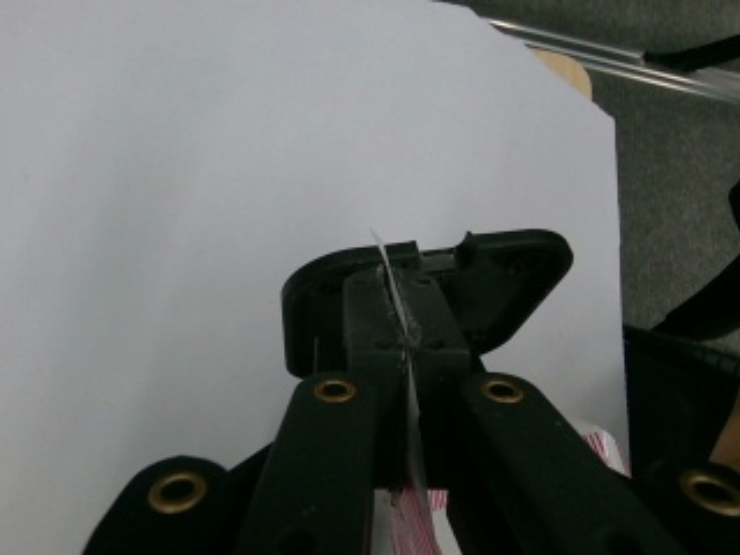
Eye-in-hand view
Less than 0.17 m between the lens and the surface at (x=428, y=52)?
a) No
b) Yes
a)
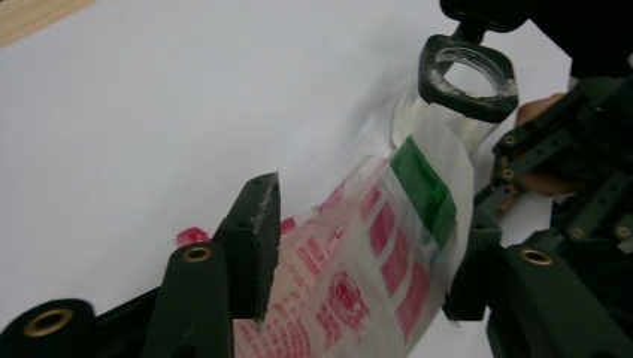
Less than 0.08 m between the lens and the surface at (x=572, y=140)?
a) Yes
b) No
b)
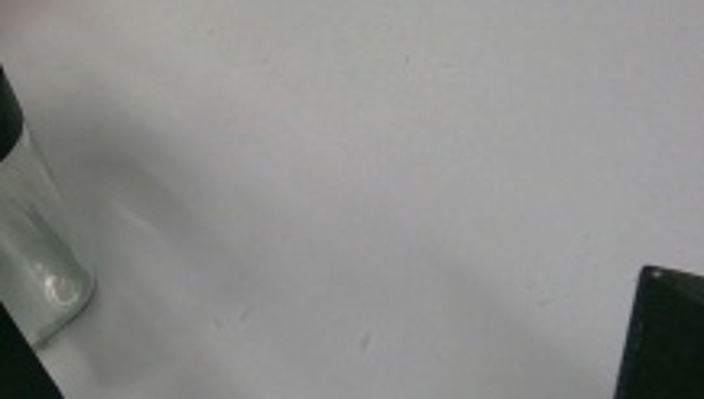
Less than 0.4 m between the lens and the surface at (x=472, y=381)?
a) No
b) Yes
b)
